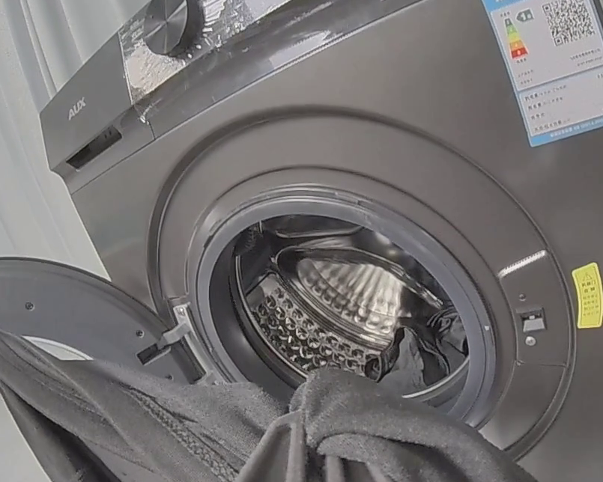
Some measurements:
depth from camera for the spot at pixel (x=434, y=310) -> 660 mm
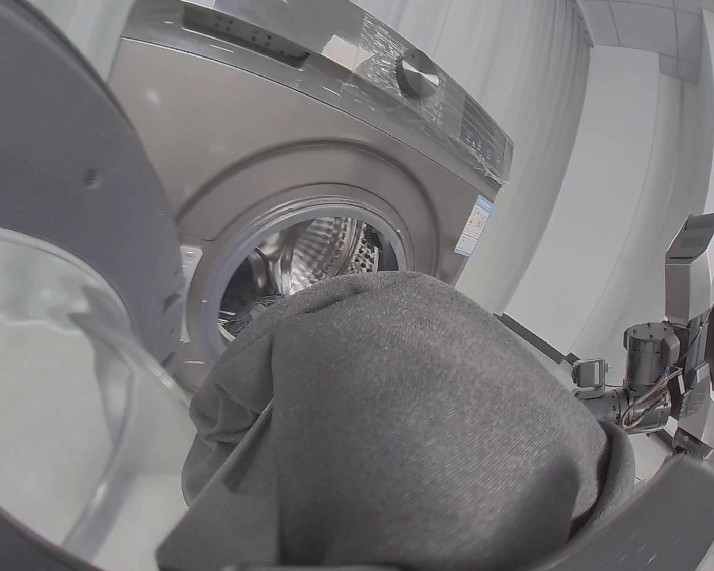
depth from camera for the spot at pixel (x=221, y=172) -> 217 mm
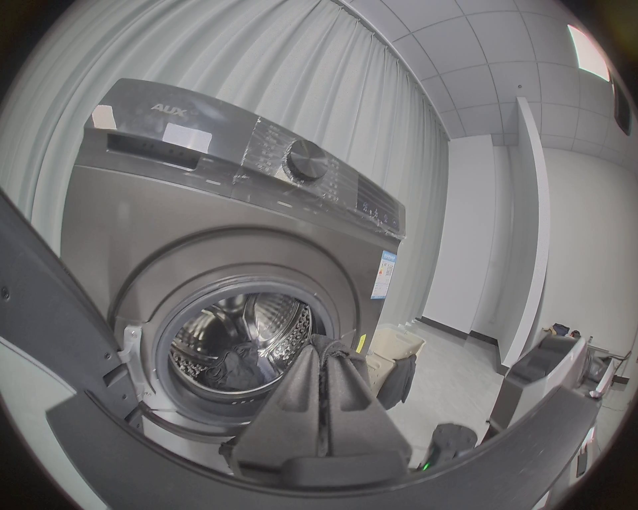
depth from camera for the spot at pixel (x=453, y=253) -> 1968 mm
